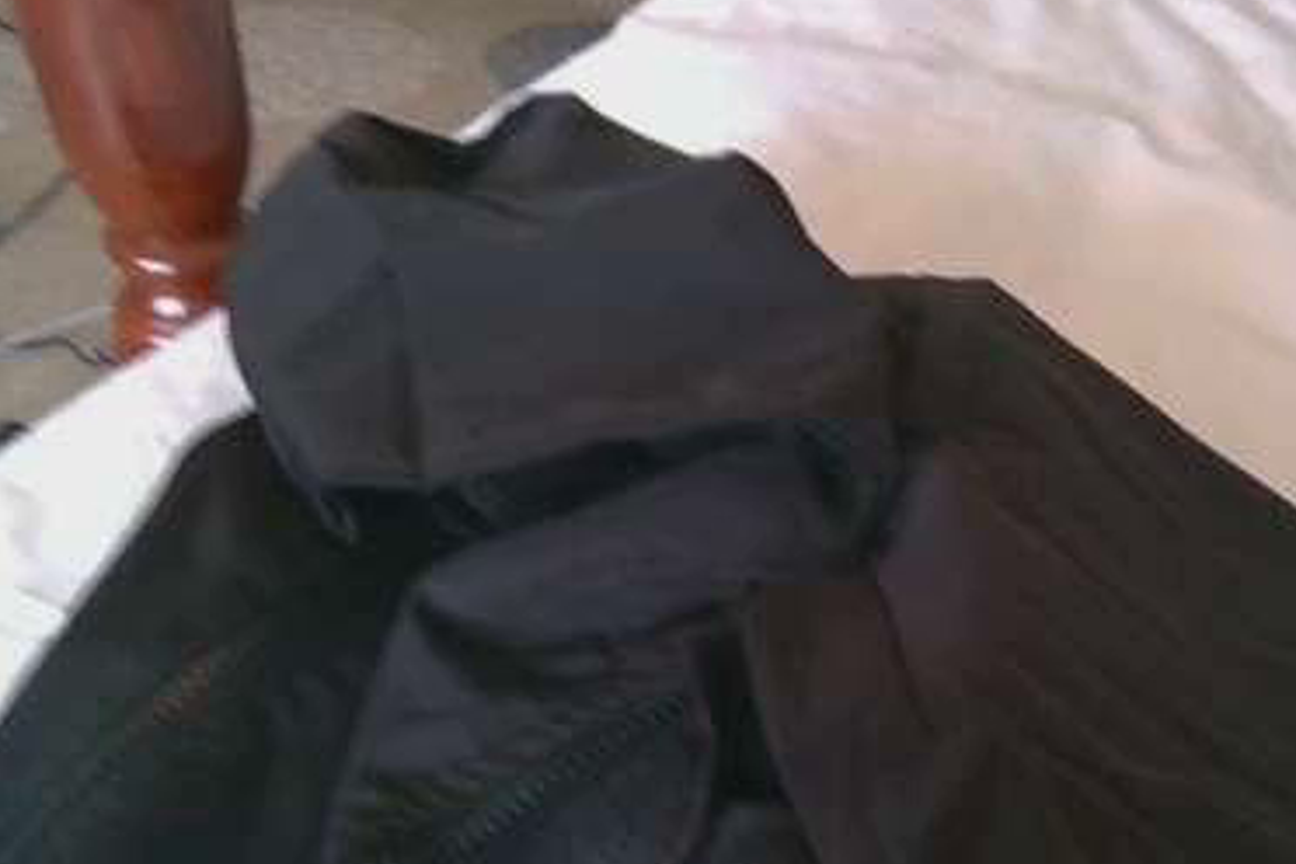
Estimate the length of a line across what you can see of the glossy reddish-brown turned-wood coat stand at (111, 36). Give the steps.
Real span ≈ 9.6 cm
Endpoints: (27, 57), (227, 8)
Apparent span = sqrt((227 - 27)^2 + (57 - 8)^2) = 206 px
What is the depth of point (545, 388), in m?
0.331
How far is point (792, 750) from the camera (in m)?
0.312
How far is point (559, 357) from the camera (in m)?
0.336
